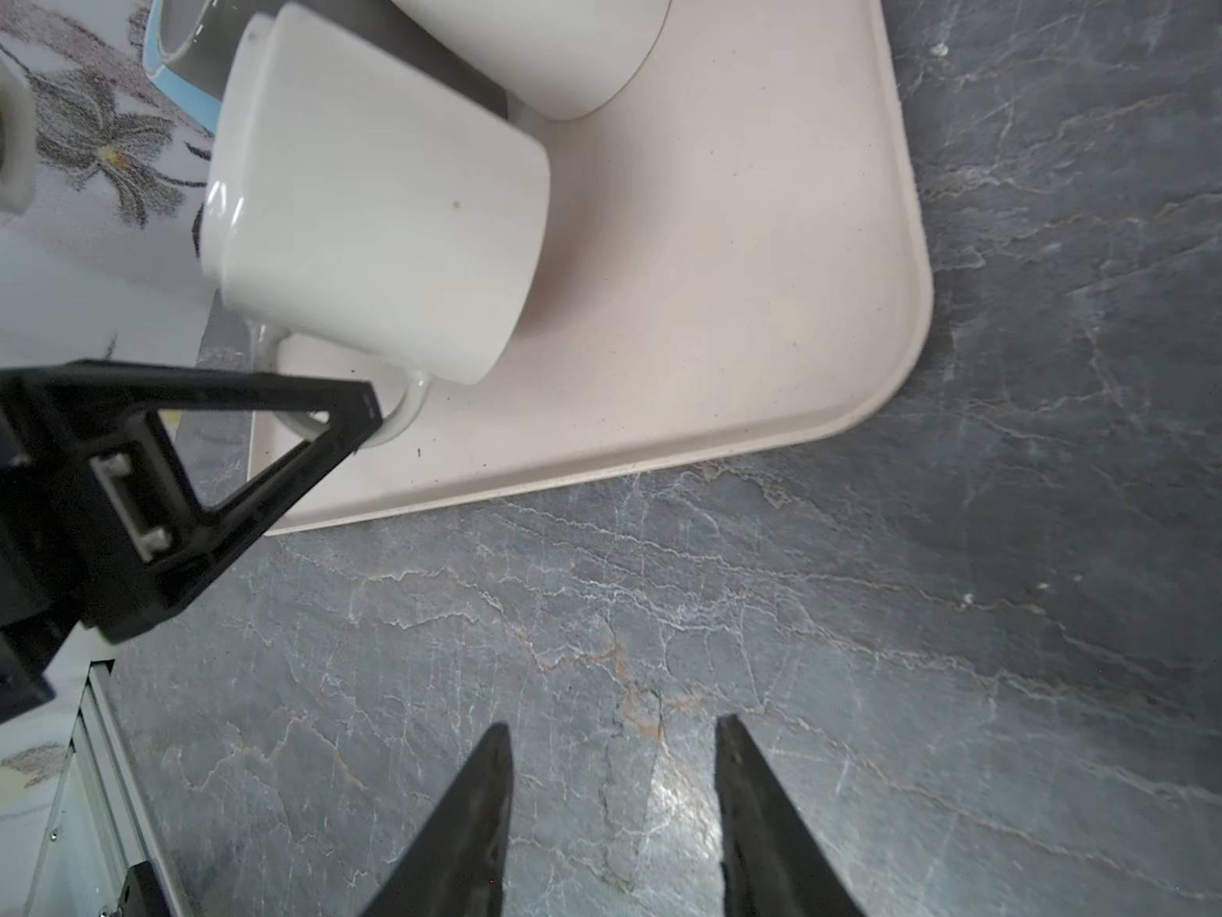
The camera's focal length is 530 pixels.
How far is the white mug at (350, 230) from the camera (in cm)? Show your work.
Physical size ≈ 7.9 cm
Edge pixels: (293, 330), (436, 82)
Size in pixels = √((436 − 293)² + (330 − 82)²) = 286 px
Depth = focal length × physical size ÷ size in pixels = 530 × 7.9 ÷ 286 = 14.6 cm
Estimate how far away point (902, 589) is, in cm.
14.2
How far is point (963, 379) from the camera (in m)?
0.140
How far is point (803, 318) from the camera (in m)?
0.164
